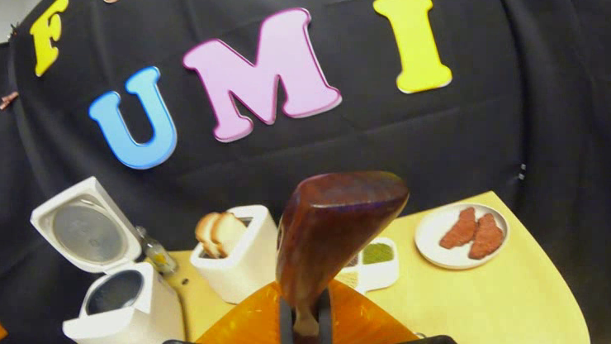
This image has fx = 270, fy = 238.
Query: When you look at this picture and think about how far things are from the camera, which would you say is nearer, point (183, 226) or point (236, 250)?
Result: Point (236, 250).
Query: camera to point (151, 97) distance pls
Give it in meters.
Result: 0.664 metres.
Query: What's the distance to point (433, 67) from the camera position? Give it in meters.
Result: 0.575 metres.
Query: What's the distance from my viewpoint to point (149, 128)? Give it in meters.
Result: 0.705 metres.
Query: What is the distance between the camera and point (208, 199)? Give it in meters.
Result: 0.796 metres.
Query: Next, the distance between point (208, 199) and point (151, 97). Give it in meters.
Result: 0.401 metres.
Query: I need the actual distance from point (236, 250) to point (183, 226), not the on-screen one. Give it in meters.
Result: 0.489 metres.
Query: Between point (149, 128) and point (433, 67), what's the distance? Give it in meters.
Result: 0.835 metres.
